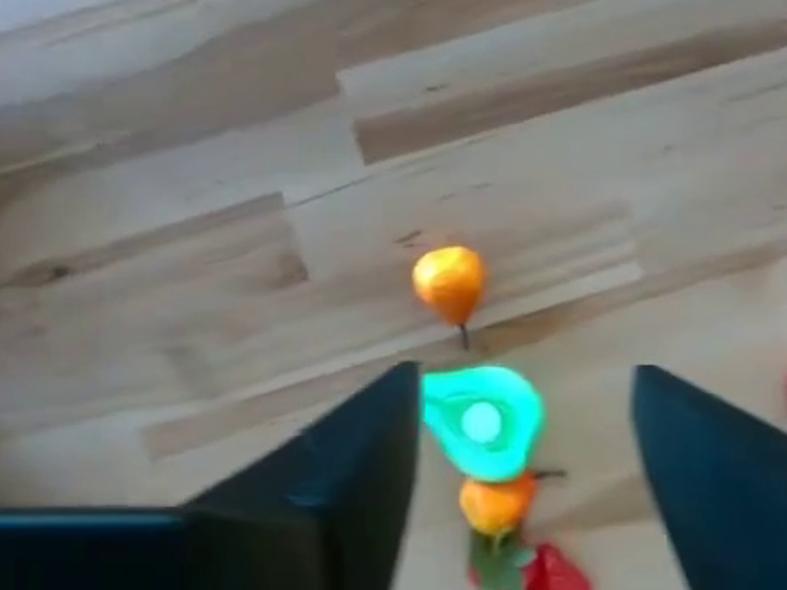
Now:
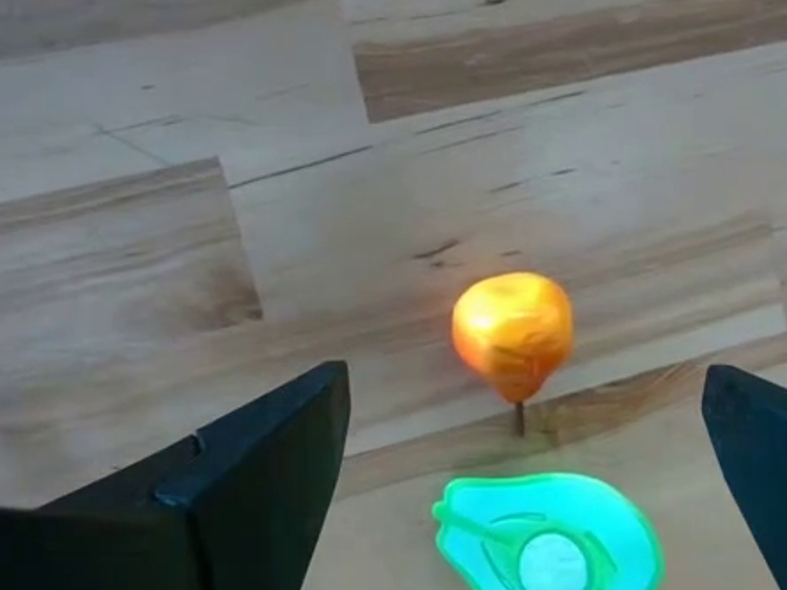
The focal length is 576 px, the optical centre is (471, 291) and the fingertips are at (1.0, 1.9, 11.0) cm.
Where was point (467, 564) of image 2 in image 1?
[432, 423]
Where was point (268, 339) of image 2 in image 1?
[313, 293]
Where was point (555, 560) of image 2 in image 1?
[483, 417]
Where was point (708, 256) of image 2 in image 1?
[583, 231]
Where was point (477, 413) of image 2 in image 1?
[441, 335]
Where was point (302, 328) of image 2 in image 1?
[332, 286]
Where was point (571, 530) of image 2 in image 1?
[492, 399]
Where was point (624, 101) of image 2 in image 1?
[520, 139]
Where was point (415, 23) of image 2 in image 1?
[388, 106]
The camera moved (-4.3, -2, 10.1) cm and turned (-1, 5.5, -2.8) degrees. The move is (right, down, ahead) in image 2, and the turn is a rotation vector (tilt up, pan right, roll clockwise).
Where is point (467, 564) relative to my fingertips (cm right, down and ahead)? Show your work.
Match in image 1: (432, 423)
Lens distortion: small
Without the rotation = (432, 423) rotated by (1, -5.5, 2.8) degrees = (370, 411)
Shift in y = 411 - 564 = -153 px
Pixels from centre = 411 - 291 = 120 px
Depth = (focal length * move down - pixels from centre * move ahead) / shift = (576 * (-2) - 120 * 10.1) / (-153) = (-1152 - 1212) / (-153) = -2364 / (-153) = 15.5 cm
Right of the camera = (x - centre x) * depth / focal length = (467 - 471) * 15.5 / 576 = -0.1 cm
Down from the camera = (y - centre y) * depth / focal length = (564 - 291) * 15.5 / 576 = 7.3 cm
Offset = (right, down, depth) - fingertips = (-0.1, 7.3, 15.5) - (1.0, 1.9, 11.0) = (-1.1, 5.4, 4.5) cm
Would the fingertips close on that exact spot? no
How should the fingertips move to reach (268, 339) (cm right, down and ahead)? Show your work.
Match in image 1: (313, 293)
Lens distortion: small
Without the rotation = (313, 293) rotated by (1, -5.5, 2.8) degrees = (252, 273)
Shift in y = 273 - 339 = -66 px
Pixels from centre = 273 - 291 = -18 px
Depth = (focal length * move down - pixels from centre * move ahead) / shift = (576 * (-2) - (-18) * 10.1) / (-66) = (-1152 - (-181.8)) / (-66) = -970.2 / (-66) = 14.7 cm
Right of the camera = (x - centre x) * depth / focal length = (268 - 471) * 14.7 / 576 = -5.2 cm
Down from the camera = (y - centre y) * depth / focal length = (339 - 291) * 14.7 / 576 = 1.2 cm
Offset = (right, down, depth) - fingertips = (-5.2, 1.2, 14.7) - (1.0, 1.9, 11.0) = (-6.2, -0.7, 3.7) cm
Would the fingertips close on that exact spot? no
